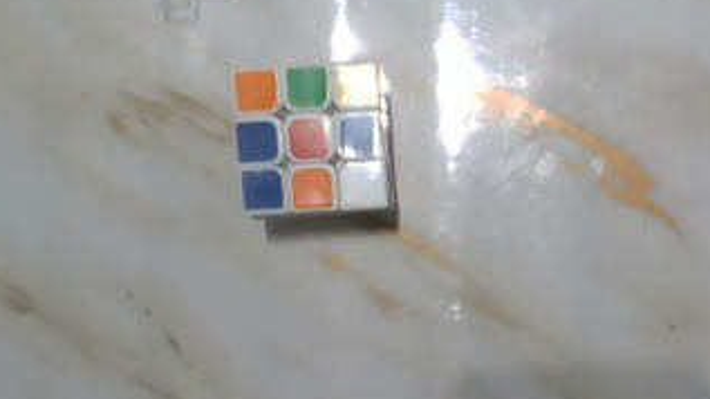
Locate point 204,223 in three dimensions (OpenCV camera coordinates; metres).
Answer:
(-0.063, 0.010, 0.438)

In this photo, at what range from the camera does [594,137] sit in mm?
422

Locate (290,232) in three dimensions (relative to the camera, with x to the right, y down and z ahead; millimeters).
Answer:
(-27, 14, 434)

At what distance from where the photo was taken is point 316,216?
1.422ft

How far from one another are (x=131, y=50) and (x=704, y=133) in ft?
0.798

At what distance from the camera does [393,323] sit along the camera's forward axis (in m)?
0.428

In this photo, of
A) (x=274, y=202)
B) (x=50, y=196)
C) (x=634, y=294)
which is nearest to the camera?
(x=274, y=202)

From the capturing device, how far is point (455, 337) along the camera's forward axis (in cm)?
42.5

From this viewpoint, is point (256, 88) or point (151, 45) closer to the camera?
point (256, 88)

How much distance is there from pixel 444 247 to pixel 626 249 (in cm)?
7.7

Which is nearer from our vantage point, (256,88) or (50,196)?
(256,88)

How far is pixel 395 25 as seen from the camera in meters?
0.433

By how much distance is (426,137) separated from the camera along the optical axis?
0.430 metres

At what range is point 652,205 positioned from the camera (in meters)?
0.419

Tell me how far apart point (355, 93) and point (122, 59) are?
0.119m

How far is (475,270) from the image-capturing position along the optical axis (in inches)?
16.76

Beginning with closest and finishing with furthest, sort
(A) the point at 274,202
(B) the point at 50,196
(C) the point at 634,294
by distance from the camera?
(A) the point at 274,202, (C) the point at 634,294, (B) the point at 50,196

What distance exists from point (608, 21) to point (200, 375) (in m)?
0.228

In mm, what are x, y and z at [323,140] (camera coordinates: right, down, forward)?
(-11, -22, 379)

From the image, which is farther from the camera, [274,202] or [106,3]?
[106,3]

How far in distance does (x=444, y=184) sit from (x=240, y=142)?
0.093m

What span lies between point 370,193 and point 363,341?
3.15 inches

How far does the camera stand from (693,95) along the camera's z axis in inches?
16.47
